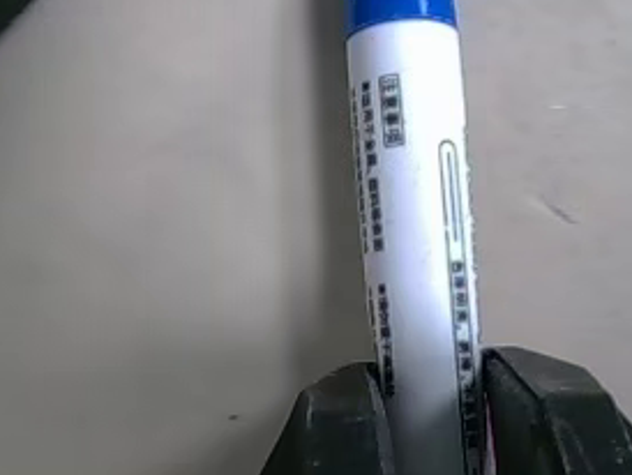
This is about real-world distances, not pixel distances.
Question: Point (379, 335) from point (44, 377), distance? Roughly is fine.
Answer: 0.04 m

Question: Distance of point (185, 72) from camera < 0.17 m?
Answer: Yes

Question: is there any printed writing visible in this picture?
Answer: yes, there is

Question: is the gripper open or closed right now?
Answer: partly open, with something between its fingers

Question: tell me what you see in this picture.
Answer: a white marker with a blue end and dark printed text sits between two black gripper fingers, over a plain greyish surface.

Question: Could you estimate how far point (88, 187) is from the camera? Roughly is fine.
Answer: 0.11 m

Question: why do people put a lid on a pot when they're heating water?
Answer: the lid traps heat and steam, so the water boils sooner.

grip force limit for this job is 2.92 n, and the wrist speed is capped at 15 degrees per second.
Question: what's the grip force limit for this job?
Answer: 2.92 n

